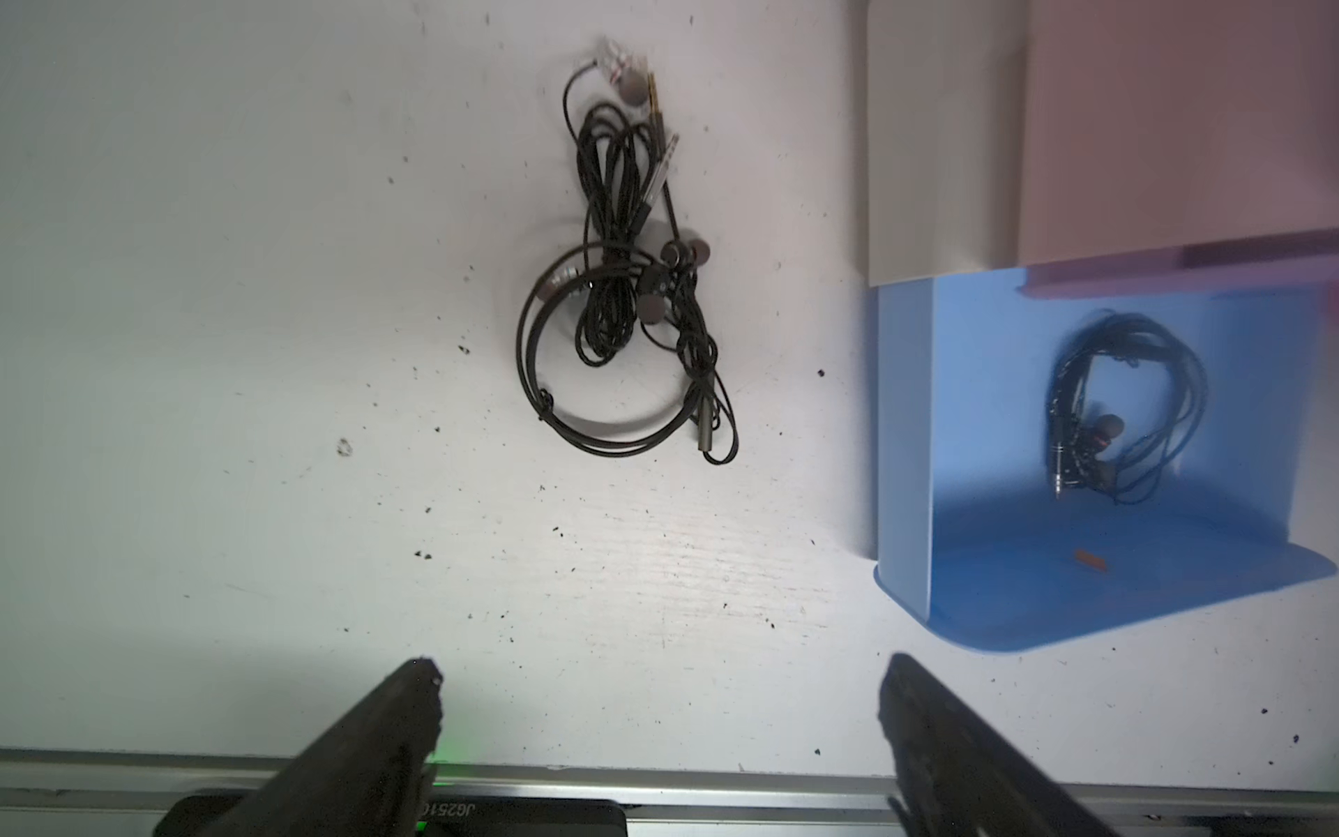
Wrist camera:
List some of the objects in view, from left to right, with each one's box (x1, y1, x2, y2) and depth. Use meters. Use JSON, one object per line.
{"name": "black wired earphones", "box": [516, 42, 739, 465], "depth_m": 0.197}
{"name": "blue open box", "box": [876, 269, 1336, 651], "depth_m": 0.249}
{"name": "black wired earphones", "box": [1047, 314, 1208, 504], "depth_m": 0.243}

